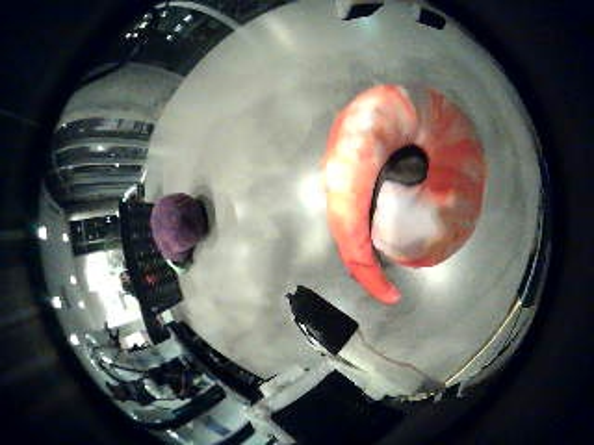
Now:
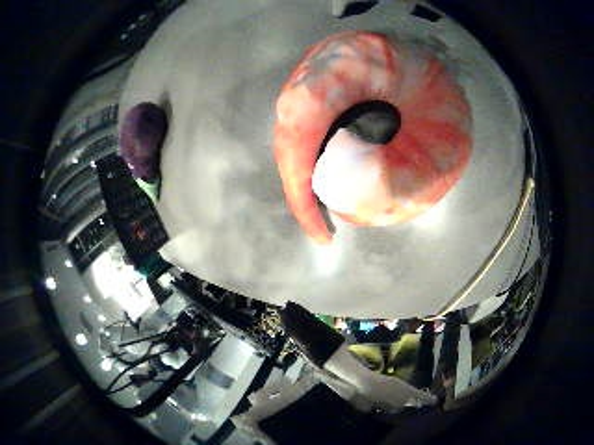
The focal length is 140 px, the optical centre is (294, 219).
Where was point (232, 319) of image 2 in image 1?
[238, 388]
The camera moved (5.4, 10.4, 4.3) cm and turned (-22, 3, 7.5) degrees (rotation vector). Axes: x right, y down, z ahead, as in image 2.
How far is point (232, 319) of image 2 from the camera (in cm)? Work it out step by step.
In image 1: (238, 388)
Lens distortion: too large to triangulate
Depth ≈ 30.7 cm
